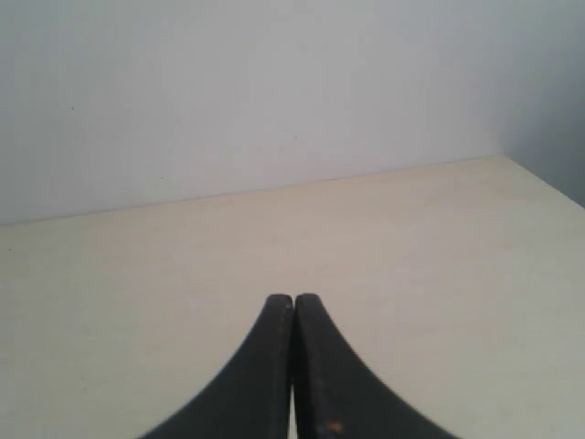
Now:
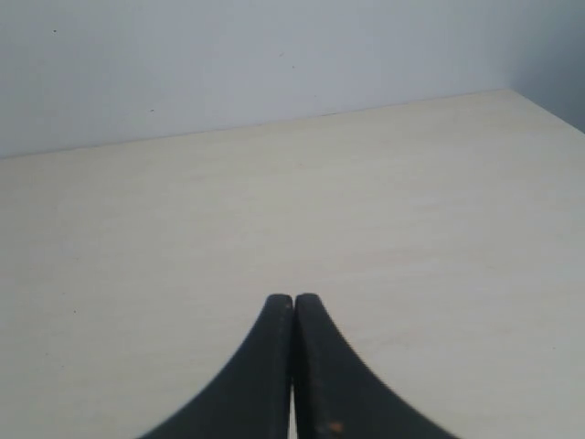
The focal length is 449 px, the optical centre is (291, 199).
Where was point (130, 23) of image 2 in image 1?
[146, 101]
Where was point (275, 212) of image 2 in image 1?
[282, 284]
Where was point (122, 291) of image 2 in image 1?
[134, 369]
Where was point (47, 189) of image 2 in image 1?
[62, 258]
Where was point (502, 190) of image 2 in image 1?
[501, 264]
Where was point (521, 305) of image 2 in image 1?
[522, 389]
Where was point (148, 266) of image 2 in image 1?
[160, 342]
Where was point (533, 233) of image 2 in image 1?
[532, 311]
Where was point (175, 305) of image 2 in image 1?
[186, 385]
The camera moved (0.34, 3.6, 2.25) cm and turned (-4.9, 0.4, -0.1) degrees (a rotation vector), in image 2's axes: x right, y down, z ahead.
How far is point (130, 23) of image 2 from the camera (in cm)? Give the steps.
Match in image 1: (146, 101)
Lens distortion: small
Without the rotation = (146, 101) rotated by (4.9, -0.4, 0.1) degrees = (139, 59)
Parallax in y = 59 - 23 = 36 px
Pixels from centre = 59 - 199 = -140 px
Depth = (focal length * move down - pixels from centre * move ahead) / parallax = (449 * 3.6 - (-140) * 2.25) / 36 = (1616.4 - (-315)) / 36 = 1931.4 / 36 = 53.7 cm
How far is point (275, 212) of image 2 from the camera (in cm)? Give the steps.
Match in image 1: (282, 284)
Lens distortion: small
Without the rotation = (282, 284) rotated by (4.9, -0.4, 0.1) degrees = (279, 245)
Parallax in y = 245 - 212 = 33 px
Pixels from centre = 245 - 199 = 46 px
Depth = (focal length * move down - pixels from centre * move ahead) / parallax = (449 * 3.6 - 46 * 2.25) / 33 = (1616.4 - 103.5) / 33 = 1512.9 / 33 = 45.8 cm
